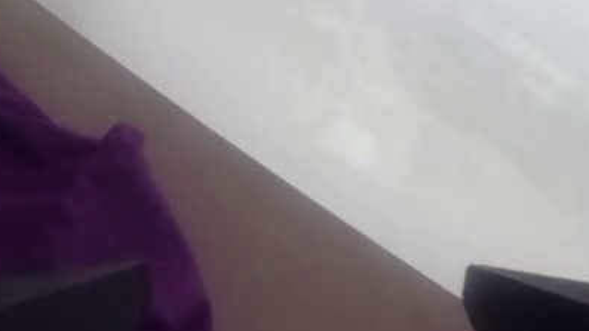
* **distance camera to pixel 46,187 (millimetres):** 382
* **pixel 242,104 ↔ pixel 576,302 distance (millimetres):** 698
* **pixel 2,63 distance to camera (millimetres):** 459
* **closer: pixel 242,104 or pixel 89,226:** pixel 89,226
* **distance from pixel 89,226 to pixel 48,325 (millimetres):** 320
* **pixel 435,146 camera range (millimetres):** 618
* **sensor-to-pixel 48,325 distance (millimetres):** 68
* **Euclidean pixel 46,187–pixel 2,63 (millimetres):** 177
